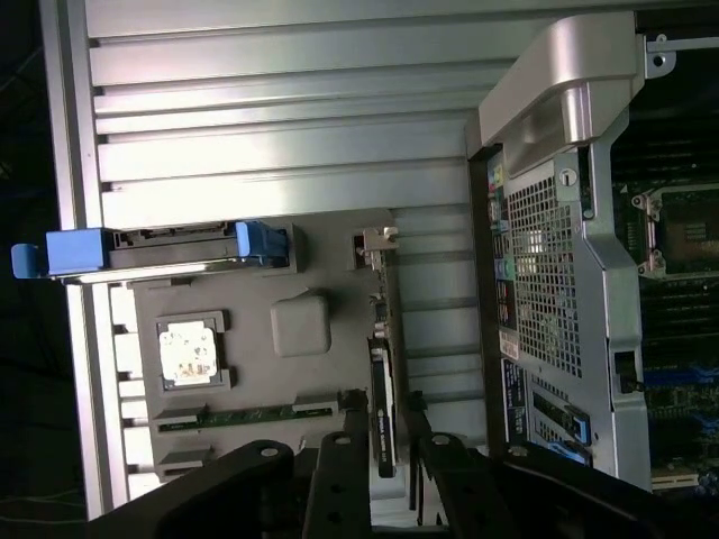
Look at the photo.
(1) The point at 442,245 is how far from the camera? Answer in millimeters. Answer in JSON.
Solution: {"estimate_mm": 374}
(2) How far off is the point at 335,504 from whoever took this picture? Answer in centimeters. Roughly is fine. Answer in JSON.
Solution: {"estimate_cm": 8}
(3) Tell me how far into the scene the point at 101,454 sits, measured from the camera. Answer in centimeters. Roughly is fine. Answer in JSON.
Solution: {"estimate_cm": 37}
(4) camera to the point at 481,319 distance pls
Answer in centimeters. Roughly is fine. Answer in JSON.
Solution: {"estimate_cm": 36}
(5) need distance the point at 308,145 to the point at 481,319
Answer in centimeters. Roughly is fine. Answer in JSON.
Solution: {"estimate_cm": 20}
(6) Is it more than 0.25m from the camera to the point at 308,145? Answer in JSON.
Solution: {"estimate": true}
